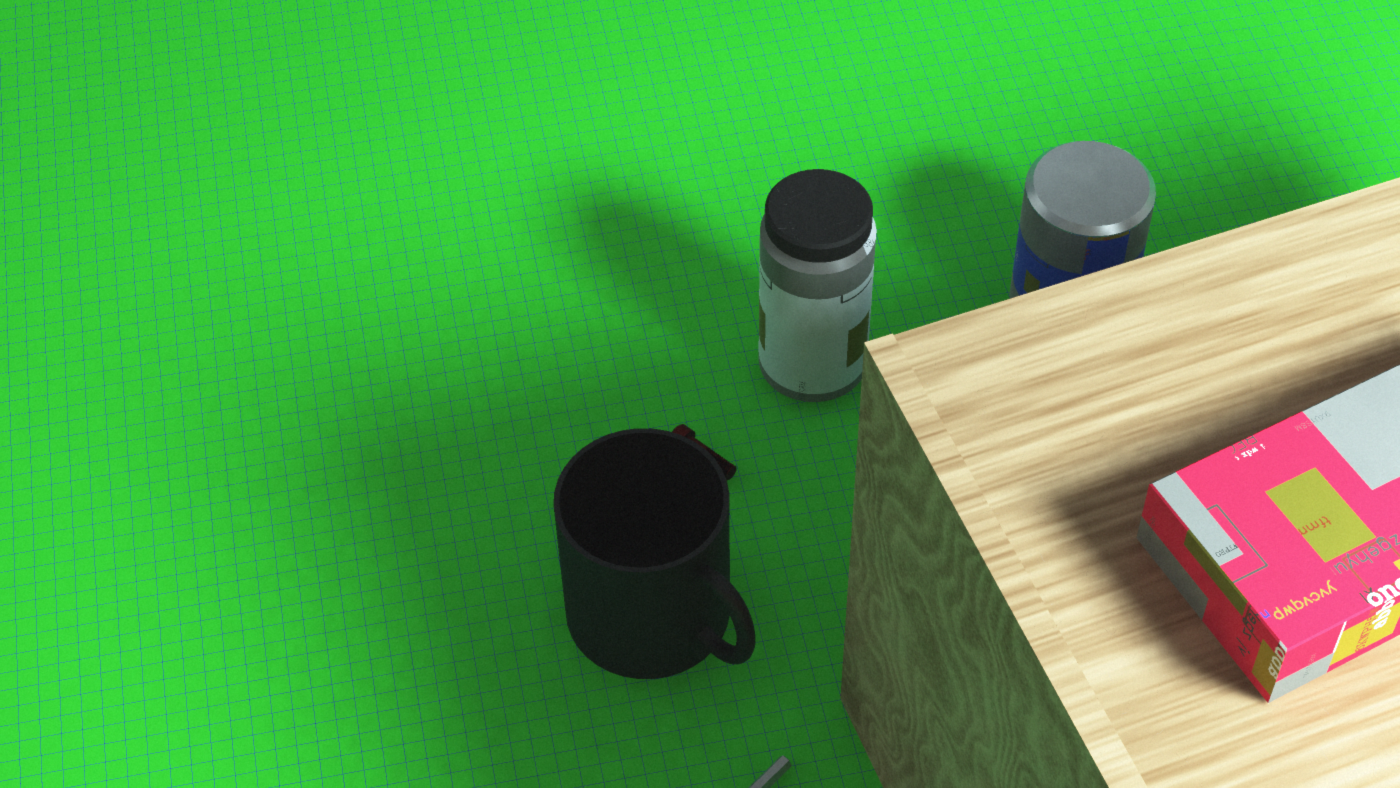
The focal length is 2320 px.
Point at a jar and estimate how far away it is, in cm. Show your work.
Position in the image: (815, 284)
Opposite edges: (759, 284), (872, 286)
Span in pixels = √((872 - 759)² + (286 - 284)²) = 113 px
Real span ≈ 6.3 cm
Depth = focal length · real span / span in pixels = 2320 · 6.3 / 113 = 129.3 cm
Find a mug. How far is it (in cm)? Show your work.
Position in the image: (648, 524)
Opposite edges: (625, 430), (669, 675)
Span in pixels = √((669 - 625)² + (675 - 430)²) = 249 px
Real span ≈ 13.5 cm
Depth = focal length · real span / span in pixels = 2320 · 13.5 / 249 = 125.8 cm
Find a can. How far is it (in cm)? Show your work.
Position in the image: (1081, 214)
Opposite edges: (1020, 215), (1147, 233)
Span in pixels = √((1147 - 1020)² + (233 - 215)²) = 128 px
Real span ≈ 7.2 cm
Depth = focal length · real span / span in pixels = 2320 · 7.2 / 128 = 130.5 cm
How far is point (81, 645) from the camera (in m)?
1.269
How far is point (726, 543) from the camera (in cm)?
120.5
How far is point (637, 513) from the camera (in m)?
1.280
